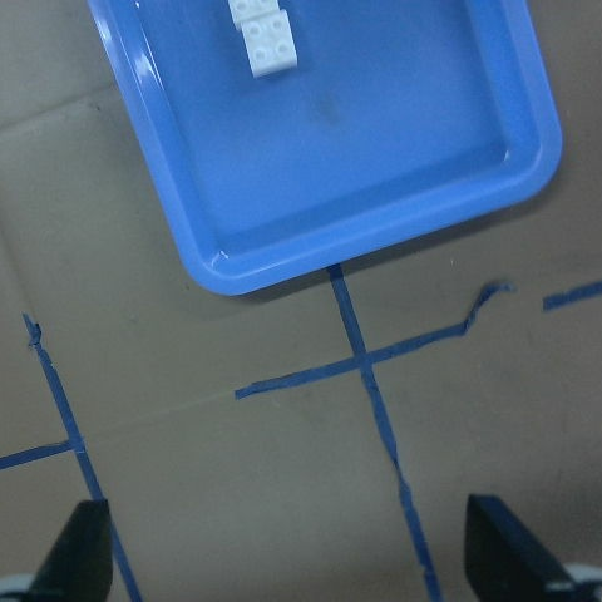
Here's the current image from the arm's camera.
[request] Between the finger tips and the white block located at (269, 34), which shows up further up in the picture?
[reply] the white block located at (269, 34)
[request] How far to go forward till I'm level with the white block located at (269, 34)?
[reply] about 25.7 cm
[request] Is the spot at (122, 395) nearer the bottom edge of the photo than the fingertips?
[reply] no
